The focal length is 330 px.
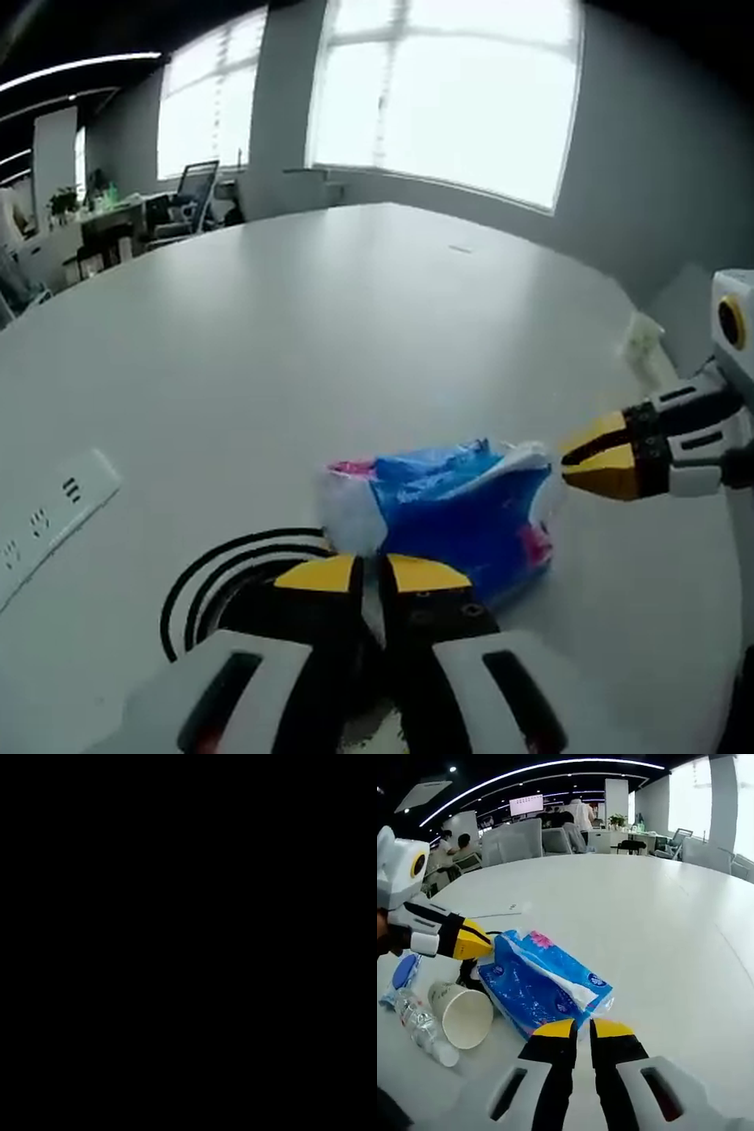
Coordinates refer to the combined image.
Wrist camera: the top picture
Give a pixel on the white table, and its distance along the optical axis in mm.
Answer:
[294, 346], 352 mm

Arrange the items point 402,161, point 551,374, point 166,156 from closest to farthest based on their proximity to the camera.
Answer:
1. point 551,374
2. point 402,161
3. point 166,156

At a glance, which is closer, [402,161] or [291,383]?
[291,383]

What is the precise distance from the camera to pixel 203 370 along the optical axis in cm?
31.4

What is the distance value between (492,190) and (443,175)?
318 mm

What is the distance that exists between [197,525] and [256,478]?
0.057 meters

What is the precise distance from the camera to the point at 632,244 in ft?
4.269

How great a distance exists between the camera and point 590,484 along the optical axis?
155mm

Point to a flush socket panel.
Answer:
(27, 542)

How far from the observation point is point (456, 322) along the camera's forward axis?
41.9 centimetres

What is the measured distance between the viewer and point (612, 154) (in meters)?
1.115

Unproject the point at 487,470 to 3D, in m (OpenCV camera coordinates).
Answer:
(0.053, 0.044, 0.149)

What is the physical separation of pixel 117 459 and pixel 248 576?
0.539 ft

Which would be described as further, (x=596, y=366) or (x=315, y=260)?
(x=315, y=260)

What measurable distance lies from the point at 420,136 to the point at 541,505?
2182mm

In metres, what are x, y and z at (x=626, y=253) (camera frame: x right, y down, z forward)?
(1.338, -0.701, 1.348)

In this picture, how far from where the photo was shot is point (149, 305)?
43.1 cm

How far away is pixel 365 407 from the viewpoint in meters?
0.287

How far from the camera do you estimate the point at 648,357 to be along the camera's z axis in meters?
0.437
